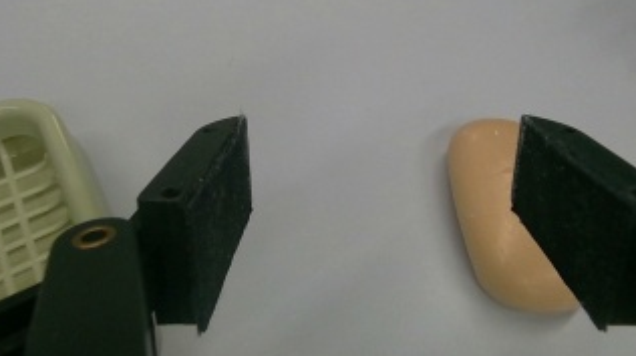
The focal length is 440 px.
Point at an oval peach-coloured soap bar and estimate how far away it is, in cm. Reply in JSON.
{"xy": [518, 276], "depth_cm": 17.0}
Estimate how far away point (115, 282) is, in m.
0.057
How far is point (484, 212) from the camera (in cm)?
18.2
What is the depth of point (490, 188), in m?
0.189
